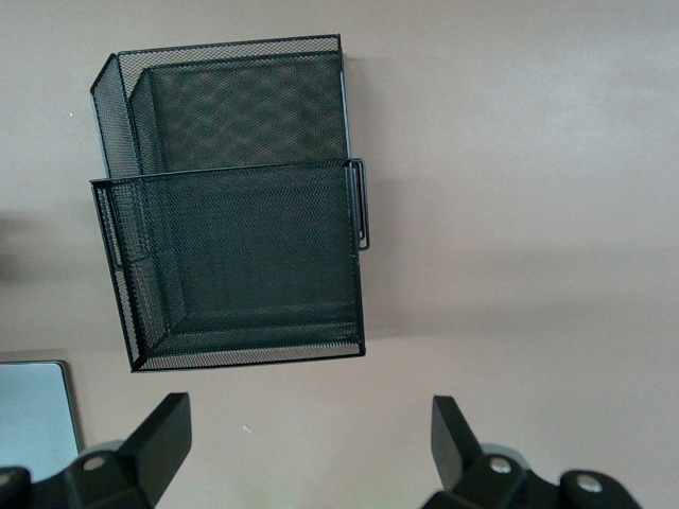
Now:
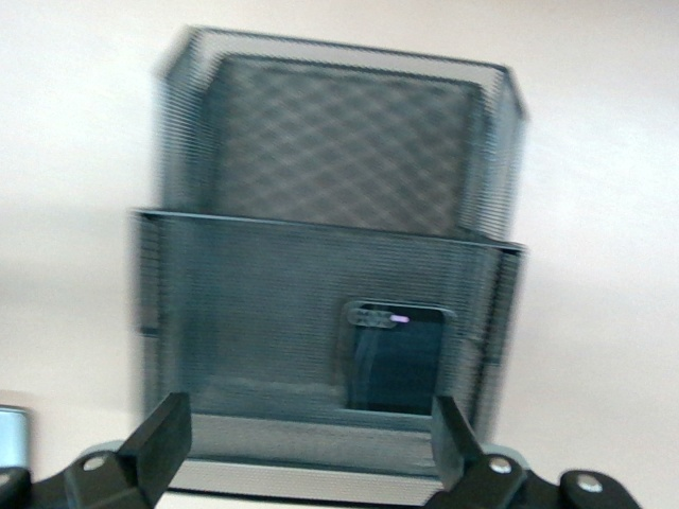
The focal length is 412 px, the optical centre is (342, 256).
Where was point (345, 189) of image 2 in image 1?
[257, 151]
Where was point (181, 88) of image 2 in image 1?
[109, 97]
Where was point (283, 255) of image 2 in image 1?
[221, 209]
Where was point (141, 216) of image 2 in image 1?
[93, 186]
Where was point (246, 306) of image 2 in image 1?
[202, 254]
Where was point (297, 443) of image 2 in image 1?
[244, 339]
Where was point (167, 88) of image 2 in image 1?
[95, 98]
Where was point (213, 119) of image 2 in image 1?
[147, 117]
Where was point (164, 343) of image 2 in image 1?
[133, 276]
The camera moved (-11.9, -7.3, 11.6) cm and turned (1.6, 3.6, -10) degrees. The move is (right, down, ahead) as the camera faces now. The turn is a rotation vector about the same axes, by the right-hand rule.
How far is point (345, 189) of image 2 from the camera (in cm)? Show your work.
In image 1: (257, 151)
Lens distortion: small
Without the rotation = (257, 151) rotated by (-1.6, -3.6, 10) degrees = (249, 146)
Parallax in x = 249 - 345 = -96 px
Pixels from centre = 249 - 342 = -93 px
Depth = (focal length * move right - pixels from centre * move ahead) / parallax = (412 * (-11.9) - (-93) * 11.6) / (-96) = (-4902.8 - (-1078.8)) / (-96) = -3824 / (-96) = 39.8 cm
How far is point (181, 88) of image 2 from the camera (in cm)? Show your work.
In image 1: (109, 97)
Lens distortion: small
Without the rotation = (109, 97) rotated by (-1.6, -3.6, 10) degrees = (108, 64)
Parallax in x = 108 - 181 = -73 px
Pixels from centre = 108 - 342 = -234 px
Depth = (focal length * move right - pixels from centre * move ahead) / parallax = (412 * (-11.9) - (-234) * 11.6) / (-73) = (-4902.8 - (-2714.4)) / (-73) = -2188.4 / (-73) = 30.0 cm
